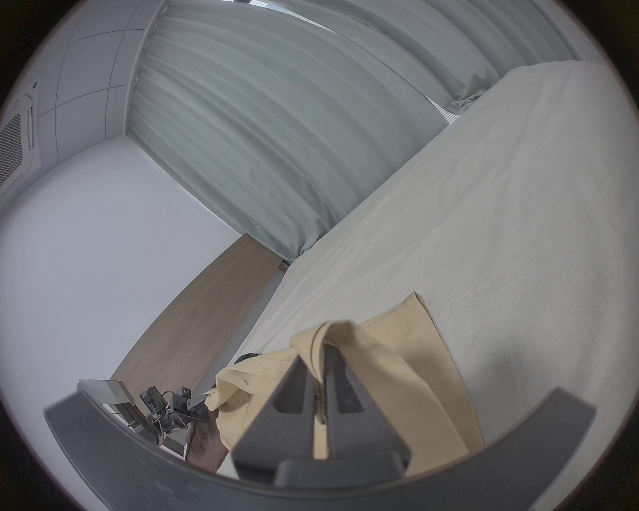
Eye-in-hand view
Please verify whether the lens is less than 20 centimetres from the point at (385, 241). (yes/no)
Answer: No
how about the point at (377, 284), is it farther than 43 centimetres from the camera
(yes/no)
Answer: No
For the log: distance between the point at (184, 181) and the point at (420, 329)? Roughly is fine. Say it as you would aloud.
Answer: One hundred seventy-nine centimetres
